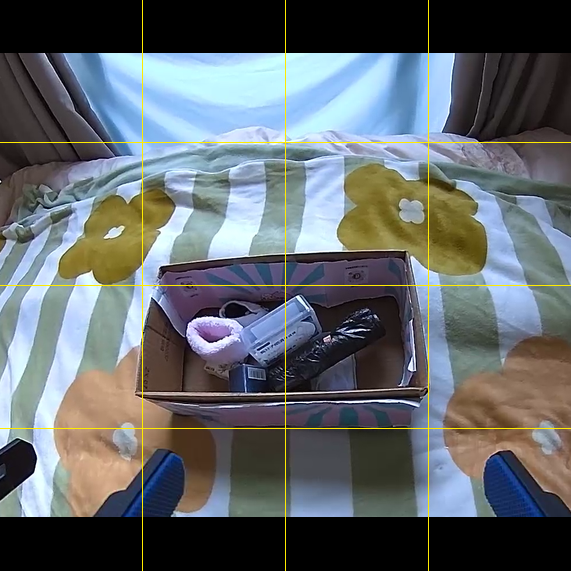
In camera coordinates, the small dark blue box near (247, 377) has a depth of 40.3 cm.
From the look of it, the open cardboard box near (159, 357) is 42.3 cm from the camera.
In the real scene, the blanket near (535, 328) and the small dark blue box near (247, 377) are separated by 37.9 cm, point to point.
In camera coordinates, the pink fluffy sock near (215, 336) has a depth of 42.6 cm.
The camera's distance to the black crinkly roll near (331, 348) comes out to 40.2 cm.
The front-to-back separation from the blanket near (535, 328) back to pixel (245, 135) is 36.4 cm.
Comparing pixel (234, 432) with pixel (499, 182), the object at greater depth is pixel (499, 182).
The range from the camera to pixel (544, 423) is 33.4 cm.
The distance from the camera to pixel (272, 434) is 39.8 cm.
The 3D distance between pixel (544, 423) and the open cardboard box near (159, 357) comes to 49.7 cm.
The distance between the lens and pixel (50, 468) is 38.4 cm.
